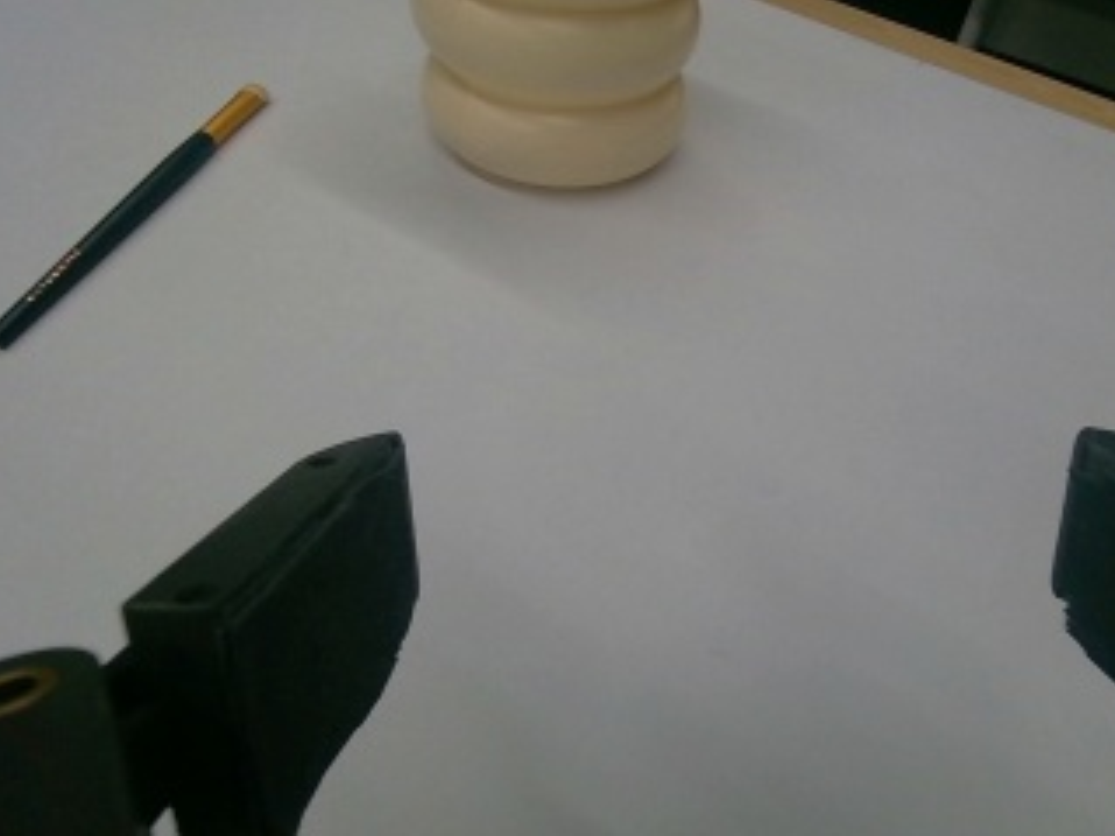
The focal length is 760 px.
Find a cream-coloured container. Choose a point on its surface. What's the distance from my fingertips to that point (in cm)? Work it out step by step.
Where the fingertips would meet: pixel (729, 460), depth ≈ 11.2 cm
Cream-coloured container: pixel (554, 99), depth ≈ 25.3 cm
Forward = object depth - fingertip depth = 25.3 - 11.2 = 14.1 cm
Right of the fingertips ≈ -4.7 cm
Down from the fingertips ≈ -11.2 cm
Straight-line distance = sqrt(forward^2 + right^2 + down^2) = sqrt(14.1^2 + (-4.7)^2 + (-11.2)^2) = 18.6 cm
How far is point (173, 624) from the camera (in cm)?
5.9
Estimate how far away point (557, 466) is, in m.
0.20
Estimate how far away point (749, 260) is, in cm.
27.7
